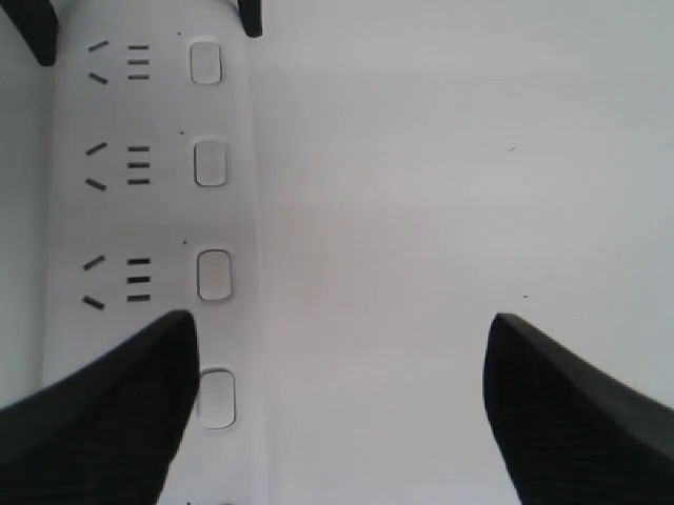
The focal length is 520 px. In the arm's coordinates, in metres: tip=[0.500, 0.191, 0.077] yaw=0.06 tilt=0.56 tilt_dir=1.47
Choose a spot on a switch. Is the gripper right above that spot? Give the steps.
Switch: at (214, 263)
Where the gripper would land: (311, 359)
Offset right in the picture ~ -0.038 m
Offset up in the picture ~ 0.034 m
Picture right, in the arm's axes = (cos(yaw), sin(yaw)) = (cos(0.06), sin(0.06)) = (0.998, 0.060)
Picture up, in the arm's axes = (-sin(yaw), cos(yaw)) = (-0.060, 0.998)
Move = offset right * picture right + offset up * picture up = -0.038 * (0.998, 0.060) + 0.034 * (-0.060, 0.998) = (-0.040, 0.032) m
Target = tip + move = (0.500, 0.191) + (-0.040, 0.032) = (0.460, 0.223) m
Length of the move = sqrt((-0.040)**2 + 0.032**2) = 0.051 m
Lined up (within 0.02 m)? 0.051 >= 0.02, so no
